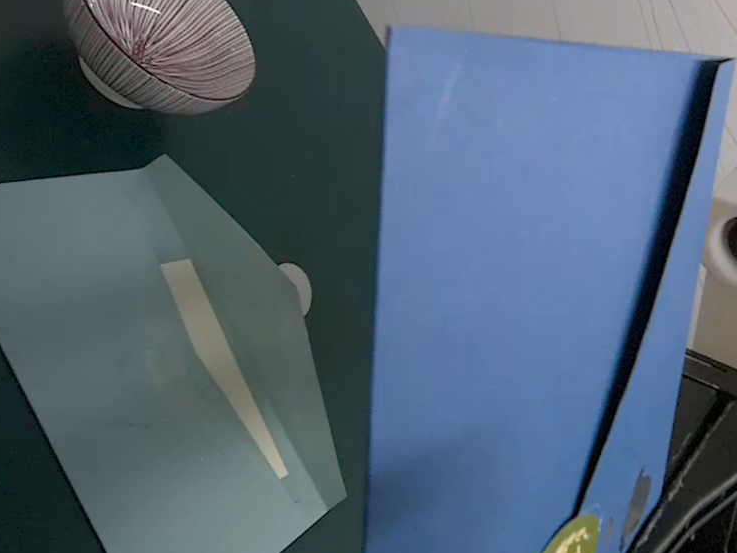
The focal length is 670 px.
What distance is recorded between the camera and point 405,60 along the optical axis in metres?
0.08

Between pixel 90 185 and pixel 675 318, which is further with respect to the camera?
pixel 90 185

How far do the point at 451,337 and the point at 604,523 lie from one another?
0.07m

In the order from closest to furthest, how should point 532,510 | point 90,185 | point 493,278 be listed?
point 493,278, point 532,510, point 90,185

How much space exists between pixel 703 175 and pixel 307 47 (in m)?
0.57

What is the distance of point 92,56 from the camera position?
45.0cm

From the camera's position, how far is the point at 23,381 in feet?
1.16

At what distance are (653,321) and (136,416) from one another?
0.30m

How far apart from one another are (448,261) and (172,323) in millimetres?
337

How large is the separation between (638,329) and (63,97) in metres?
0.40

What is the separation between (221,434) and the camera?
399 mm

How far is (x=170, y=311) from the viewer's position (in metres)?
0.41

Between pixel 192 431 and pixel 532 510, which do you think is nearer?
pixel 532 510

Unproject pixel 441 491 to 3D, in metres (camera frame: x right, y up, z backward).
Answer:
(0.012, -0.030, -0.105)

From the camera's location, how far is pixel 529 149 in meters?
0.10

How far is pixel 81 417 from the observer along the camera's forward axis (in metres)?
0.36

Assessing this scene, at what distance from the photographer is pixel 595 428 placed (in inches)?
4.98

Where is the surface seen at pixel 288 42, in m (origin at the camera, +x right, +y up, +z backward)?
(-0.066, 0.200, -0.637)

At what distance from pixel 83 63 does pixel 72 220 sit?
111 millimetres

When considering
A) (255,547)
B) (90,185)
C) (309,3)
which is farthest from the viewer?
(309,3)

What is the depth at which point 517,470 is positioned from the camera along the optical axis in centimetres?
11.5

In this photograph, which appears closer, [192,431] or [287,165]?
[192,431]

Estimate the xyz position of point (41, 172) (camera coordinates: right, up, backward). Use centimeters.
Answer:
(-16.3, 5.4, -41.1)
